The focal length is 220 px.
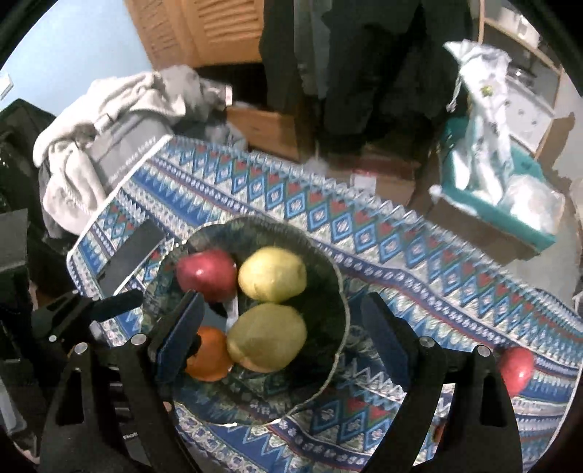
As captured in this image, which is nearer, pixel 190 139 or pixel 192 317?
pixel 192 317

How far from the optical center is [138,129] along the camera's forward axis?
0.412m

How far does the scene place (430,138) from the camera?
0.423m

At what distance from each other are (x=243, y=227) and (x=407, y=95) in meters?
0.464

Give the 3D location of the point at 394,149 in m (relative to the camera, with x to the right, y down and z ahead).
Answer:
(0.384, -0.293, 0.658)

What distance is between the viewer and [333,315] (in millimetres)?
204

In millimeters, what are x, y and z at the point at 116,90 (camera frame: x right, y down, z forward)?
(-397, -349, 343)

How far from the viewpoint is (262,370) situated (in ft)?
0.607

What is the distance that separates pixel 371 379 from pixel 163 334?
0.204 meters

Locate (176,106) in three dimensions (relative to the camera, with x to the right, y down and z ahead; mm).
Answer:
(-296, -366, 508)

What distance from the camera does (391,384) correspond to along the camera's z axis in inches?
7.02

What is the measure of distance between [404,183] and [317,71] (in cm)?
38.5

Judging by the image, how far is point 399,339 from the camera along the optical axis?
7.0 centimetres

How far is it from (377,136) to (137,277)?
0.812 m

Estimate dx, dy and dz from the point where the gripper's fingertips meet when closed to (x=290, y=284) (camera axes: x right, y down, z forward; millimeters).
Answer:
(8, 13, 95)

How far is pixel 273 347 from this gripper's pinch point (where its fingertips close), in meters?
0.086

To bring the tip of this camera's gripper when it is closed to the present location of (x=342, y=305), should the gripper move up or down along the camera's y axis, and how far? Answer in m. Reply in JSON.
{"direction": "down", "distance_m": 0.030}

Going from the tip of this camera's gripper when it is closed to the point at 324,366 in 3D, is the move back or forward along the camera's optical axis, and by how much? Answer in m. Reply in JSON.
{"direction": "forward", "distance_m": 0.054}

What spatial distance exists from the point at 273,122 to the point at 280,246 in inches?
24.44

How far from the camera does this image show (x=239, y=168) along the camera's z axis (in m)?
0.364

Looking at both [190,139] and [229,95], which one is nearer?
[190,139]

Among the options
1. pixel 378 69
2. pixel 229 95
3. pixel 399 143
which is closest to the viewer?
pixel 378 69

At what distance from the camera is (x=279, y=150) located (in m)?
0.829

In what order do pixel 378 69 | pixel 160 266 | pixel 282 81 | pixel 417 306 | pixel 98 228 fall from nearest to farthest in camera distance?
pixel 417 306
pixel 160 266
pixel 378 69
pixel 98 228
pixel 282 81

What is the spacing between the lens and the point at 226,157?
0.375m

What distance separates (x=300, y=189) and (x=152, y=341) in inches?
11.33

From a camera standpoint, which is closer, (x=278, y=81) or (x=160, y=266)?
(x=160, y=266)
